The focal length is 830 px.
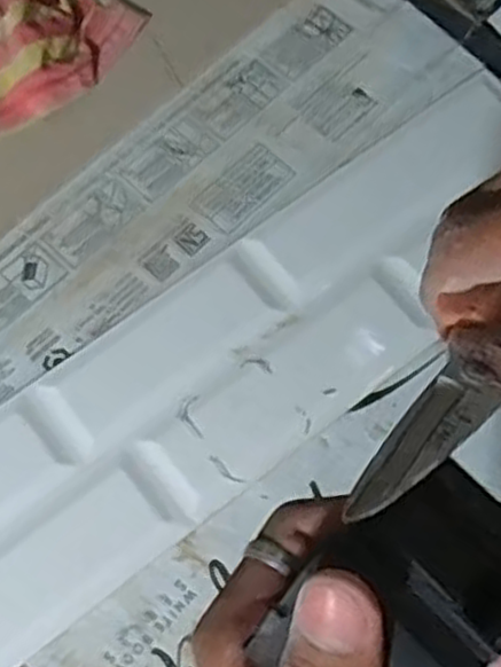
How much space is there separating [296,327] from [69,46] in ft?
0.928

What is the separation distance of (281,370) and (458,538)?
1.177 ft

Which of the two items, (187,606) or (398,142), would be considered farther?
(398,142)

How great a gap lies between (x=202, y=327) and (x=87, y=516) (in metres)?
0.151

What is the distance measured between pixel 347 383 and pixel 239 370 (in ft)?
0.250

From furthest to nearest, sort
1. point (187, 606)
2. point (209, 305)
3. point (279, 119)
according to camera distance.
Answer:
point (279, 119) > point (209, 305) > point (187, 606)

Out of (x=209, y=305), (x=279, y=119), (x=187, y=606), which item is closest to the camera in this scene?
(x=187, y=606)

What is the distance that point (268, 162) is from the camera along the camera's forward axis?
64.8cm

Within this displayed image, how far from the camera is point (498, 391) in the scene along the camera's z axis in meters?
0.236

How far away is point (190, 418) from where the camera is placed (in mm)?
564

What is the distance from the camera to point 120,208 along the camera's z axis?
623 millimetres

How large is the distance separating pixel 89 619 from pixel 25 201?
0.312 metres

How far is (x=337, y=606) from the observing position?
0.625 feet

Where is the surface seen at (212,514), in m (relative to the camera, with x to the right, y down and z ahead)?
(-0.026, 0.120, 0.545)

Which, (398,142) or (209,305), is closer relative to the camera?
(209,305)

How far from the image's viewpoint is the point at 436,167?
65.2cm

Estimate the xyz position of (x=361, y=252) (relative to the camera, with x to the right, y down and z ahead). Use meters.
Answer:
(0.080, -0.058, 0.622)

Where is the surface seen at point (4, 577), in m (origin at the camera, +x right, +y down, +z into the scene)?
(-0.160, 0.158, 0.525)

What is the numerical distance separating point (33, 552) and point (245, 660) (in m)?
0.320

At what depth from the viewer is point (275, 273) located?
60.7cm

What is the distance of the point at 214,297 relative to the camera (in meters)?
0.592

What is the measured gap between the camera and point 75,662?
1.684 ft
